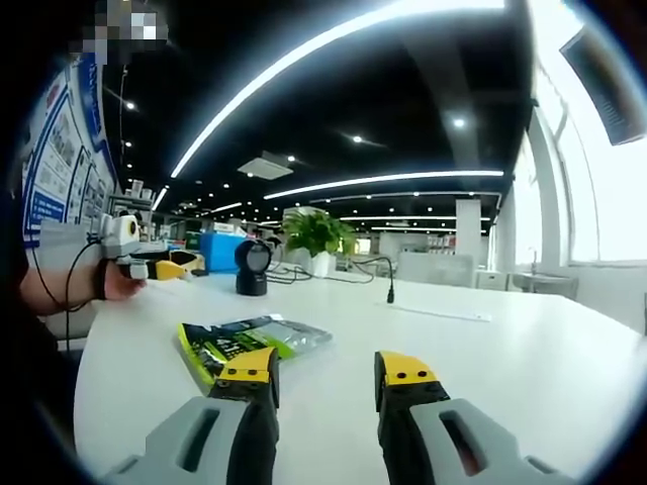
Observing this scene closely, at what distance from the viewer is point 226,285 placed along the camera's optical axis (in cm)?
54.7

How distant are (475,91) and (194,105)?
3.816 m

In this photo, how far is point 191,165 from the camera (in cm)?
399.2

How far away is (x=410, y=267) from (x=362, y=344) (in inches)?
38.18

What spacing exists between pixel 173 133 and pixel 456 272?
4592 mm

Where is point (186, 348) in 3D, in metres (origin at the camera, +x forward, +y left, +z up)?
(0.159, 0.149, -0.098)

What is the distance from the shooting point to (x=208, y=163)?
157.85 inches

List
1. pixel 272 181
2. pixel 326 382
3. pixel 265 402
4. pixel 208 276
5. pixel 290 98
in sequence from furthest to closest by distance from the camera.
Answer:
pixel 272 181, pixel 290 98, pixel 208 276, pixel 326 382, pixel 265 402

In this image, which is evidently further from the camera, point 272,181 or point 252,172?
point 272,181

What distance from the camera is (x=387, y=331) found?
1.051 ft

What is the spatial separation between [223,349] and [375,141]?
11.970 feet

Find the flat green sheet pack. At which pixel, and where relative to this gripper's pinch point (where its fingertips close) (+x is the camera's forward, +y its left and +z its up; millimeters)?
(253, 342), offset (76, 100, -44)

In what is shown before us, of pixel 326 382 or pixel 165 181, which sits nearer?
pixel 326 382

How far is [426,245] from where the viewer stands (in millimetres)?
4891

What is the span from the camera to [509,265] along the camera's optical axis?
331.0 centimetres

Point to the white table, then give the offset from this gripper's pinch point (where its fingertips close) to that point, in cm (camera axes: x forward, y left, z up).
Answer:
(485, 354), offset (8.3, -19.0, -8.4)

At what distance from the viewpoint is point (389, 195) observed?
498.2cm

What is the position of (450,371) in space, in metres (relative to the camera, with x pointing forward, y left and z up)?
(0.185, -0.127, -0.134)

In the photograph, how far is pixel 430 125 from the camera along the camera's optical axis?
252.7 cm
